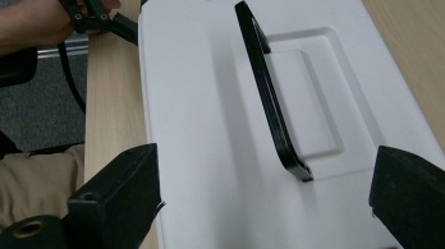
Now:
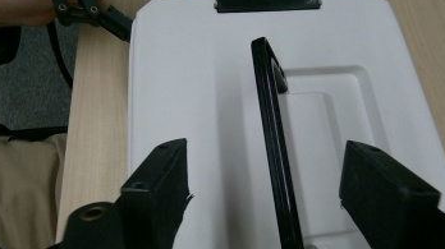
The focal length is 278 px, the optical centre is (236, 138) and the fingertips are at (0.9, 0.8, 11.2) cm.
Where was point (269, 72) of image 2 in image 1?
[252, 30]
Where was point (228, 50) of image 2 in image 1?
[218, 28]
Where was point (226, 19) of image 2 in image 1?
[215, 4]
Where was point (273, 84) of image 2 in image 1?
[258, 44]
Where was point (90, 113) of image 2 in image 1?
[104, 114]
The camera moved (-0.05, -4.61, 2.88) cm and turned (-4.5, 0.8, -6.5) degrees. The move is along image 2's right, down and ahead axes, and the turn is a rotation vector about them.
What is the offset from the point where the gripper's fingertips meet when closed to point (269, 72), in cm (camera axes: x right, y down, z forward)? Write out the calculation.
Same point in image 1: (252, 30)
Lens distortion: small
With the camera's turn undone = (252, 30) rotated by (4.5, -0.8, 6.5) degrees = (262, 7)
Disparity in y = 7 - 72 = -65 px
Pixels from centre = 7 - 138 = -131 px
Depth = (focal length × move down - pixels from centre × move ahead) / disparity = (278 × (-4.61) - (-131) × 2.88) / (-65) = (-1281.58 - (-377.28)) / (-65) = -904.3 / (-65) = 13.9 cm
Right of the camera = (x - centre x) × depth / focal length = (269 - 236) × 13.9 / 278 = 1.6 cm
Down from the camera = (y - centre y) × depth / focal length = (72 - 138) × 13.9 / 278 = -3.3 cm
From the fingertips = (right, down, depth) - fingertips = (1.6, -3.3, 13.9) - (0.9, 0.8, 11.2) = (0.7, -4.1, 2.7) cm
Would closing now pinch that exact spot? no
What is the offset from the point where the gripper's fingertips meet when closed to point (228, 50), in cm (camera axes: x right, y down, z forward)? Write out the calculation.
Same point in image 1: (218, 28)
Lens distortion: small
With the camera's turn undone = (218, 28) rotated by (4.5, -0.8, 6.5) degrees = (228, 0)
Disparity in y = 0 - 50 = -50 px
Pixels from centre = 0 - 138 = -138 px
Depth = (focal length × move down - pixels from centre × move ahead) / disparity = (278 × (-4.61) - (-138) × 2.88) / (-50) = (-1281.58 - (-397.44)) / (-50) = -884.14 / (-50) = 17.7 cm
Right of the camera = (x - centre x) × depth / focal length = (228 - 236) × 17.7 / 278 = -0.5 cm
Down from the camera = (y - centre y) × depth / focal length = (50 - 138) × 17.7 / 278 = -5.6 cm
From the fingertips = (right, down, depth) - fingertips = (-0.5, -5.6, 17.7) - (0.9, 0.8, 11.2) = (-1.4, -6.4, 6.5) cm
Would closing now pinch that exact spot? no
